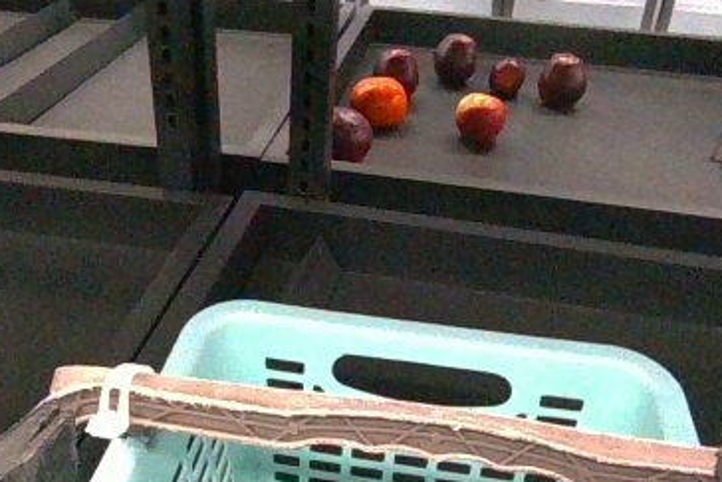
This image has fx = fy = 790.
Q: To grab the handle seen at column 522, row 451, should the gripper head left or right in the camera's view?
A: right
Q: If you were moving the basket seen at column 562, row 365 instead, would you move it left or right, as the camera sees it, to put it dead centre?
A: left
